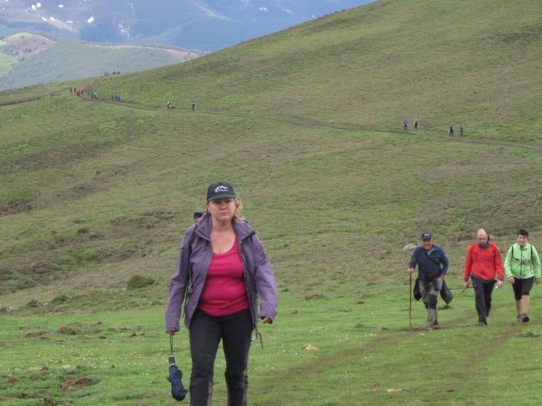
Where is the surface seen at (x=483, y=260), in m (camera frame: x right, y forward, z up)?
(5.97, 25.23, -1.62)

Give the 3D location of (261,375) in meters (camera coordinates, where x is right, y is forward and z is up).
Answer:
(-0.21, 19.37, -3.73)

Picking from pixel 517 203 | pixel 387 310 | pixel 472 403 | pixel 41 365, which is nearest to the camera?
pixel 472 403

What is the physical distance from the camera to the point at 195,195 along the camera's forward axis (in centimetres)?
7533

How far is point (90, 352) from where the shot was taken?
24.2 meters

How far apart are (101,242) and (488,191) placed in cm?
2796

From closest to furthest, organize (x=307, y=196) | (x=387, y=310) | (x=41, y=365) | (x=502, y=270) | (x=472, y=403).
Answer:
(x=472, y=403), (x=41, y=365), (x=502, y=270), (x=387, y=310), (x=307, y=196)

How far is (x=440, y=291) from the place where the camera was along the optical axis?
25.8 metres

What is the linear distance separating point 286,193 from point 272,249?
18.7 m

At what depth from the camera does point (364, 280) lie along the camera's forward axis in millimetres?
42761

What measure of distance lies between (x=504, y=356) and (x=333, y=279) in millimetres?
23941

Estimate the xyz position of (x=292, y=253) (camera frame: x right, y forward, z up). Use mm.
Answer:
(1281, 52701, -2951)

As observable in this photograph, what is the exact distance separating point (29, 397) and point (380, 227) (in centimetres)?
4279

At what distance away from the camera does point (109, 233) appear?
64.7 metres

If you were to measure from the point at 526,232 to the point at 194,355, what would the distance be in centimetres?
1427

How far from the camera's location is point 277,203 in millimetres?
69772

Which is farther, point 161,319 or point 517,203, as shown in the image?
point 517,203

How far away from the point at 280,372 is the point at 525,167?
56.5 metres

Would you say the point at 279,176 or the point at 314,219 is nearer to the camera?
the point at 314,219

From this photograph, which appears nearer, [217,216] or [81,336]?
[217,216]

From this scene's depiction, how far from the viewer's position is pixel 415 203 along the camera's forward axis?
64.8 meters

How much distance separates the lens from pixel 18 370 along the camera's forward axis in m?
20.5

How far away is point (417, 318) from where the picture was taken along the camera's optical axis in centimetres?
2967
